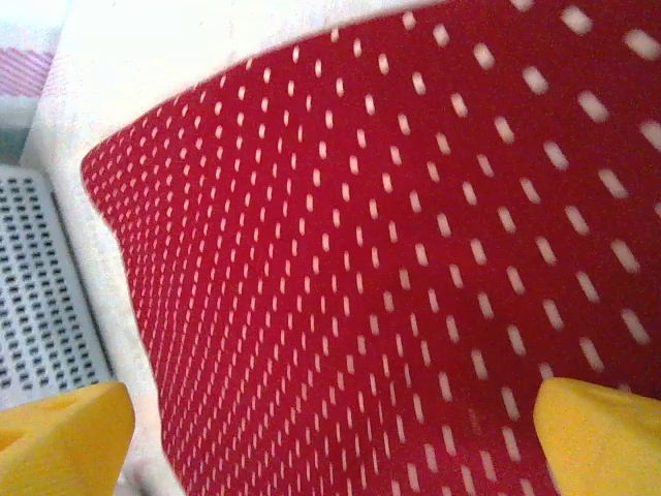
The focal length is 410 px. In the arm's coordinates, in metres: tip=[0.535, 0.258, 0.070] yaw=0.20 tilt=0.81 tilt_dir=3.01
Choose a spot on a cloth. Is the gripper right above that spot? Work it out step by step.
Cloth: at (386, 226)
Spot straight below the gripper: (448, 332)
Offset right in the image ≈ -0.024 m
Offset up in the image ≈ 0.032 m
Image right, in the arm's axes = (cos(yaw), sin(yaw)) = (cos(0.20), sin(0.20)) = (0.980, 0.199)
Image up, in the arm's axes = (-sin(yaw), cos(yaw)) = (-0.199, 0.980)
Move = offset right · image right + offset up · image up = -0.024 · (0.980, 0.199) + 0.032 · (-0.199, 0.980) = (-0.030, 0.027) m
Goal = tip + move = (0.535, 0.258) + (-0.030, 0.027) = (0.505, 0.285) m
Distance to move = √((-0.030)² + 0.027²) = 0.040 m
Lined up (within 0.02 m)? 0.040 ≥ 0.02, so no
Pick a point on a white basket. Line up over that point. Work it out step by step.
White basket: at (52, 351)
Spot straight below the gripper: (448, 332)
Offset right in the image ≈ -0.395 m
Offset up in the image ≈ -0.127 m
Image right, in the arm's axes = (cos(yaw), sin(yaw)) = (cos(0.20), sin(0.20)) = (0.980, 0.199)
Image up, in the arm's axes = (-sin(yaw), cos(yaw)) = (-0.199, 0.980)
Move = offset right · image right + offset up · image up = -0.395 · (0.980, 0.199) + (-0.127) · (-0.199, 0.980) = (-0.362, -0.203) m
Goal = tip + move = (0.535, 0.258) + (-0.362, -0.203) = (0.173, 0.055) m
Distance to move = √((-0.362)² + (-0.203)²) = 0.415 m
Lined up before moving (within 0.02 m)? 0.415 ≥ 0.02, so no
